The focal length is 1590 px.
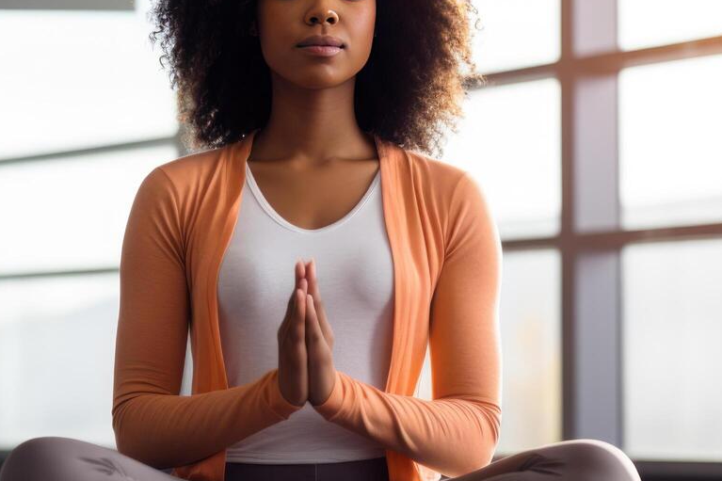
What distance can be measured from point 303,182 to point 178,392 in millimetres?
351

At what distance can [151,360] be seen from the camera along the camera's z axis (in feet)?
7.23

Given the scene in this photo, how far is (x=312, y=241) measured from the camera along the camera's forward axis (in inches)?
86.7

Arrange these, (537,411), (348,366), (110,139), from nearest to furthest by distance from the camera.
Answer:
(348,366)
(537,411)
(110,139)

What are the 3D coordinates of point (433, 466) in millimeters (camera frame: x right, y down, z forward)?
(96, 299, 2125)

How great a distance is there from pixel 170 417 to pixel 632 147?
3.37 meters

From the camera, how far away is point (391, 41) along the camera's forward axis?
2.49 m

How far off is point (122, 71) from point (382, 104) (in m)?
4.49

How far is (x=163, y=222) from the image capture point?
2253 mm

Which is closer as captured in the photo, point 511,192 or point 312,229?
point 312,229

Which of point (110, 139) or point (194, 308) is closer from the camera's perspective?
point (194, 308)

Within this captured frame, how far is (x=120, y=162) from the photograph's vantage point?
6834 millimetres

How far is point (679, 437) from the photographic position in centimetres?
515

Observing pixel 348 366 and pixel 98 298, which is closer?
pixel 348 366

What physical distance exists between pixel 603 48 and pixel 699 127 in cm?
45

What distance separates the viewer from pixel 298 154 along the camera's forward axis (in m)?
2.36

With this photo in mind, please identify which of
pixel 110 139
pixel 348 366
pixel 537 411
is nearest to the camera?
pixel 348 366

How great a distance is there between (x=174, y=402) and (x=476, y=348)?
42 cm

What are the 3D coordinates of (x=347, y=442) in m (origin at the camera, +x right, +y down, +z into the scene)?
(-0.02, 0.28, 2.20)

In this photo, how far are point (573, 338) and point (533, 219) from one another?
434 mm

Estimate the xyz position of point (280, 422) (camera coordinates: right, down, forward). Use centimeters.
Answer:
(-11, 24, 214)

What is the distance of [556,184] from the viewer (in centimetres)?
541

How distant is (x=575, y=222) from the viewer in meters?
5.32
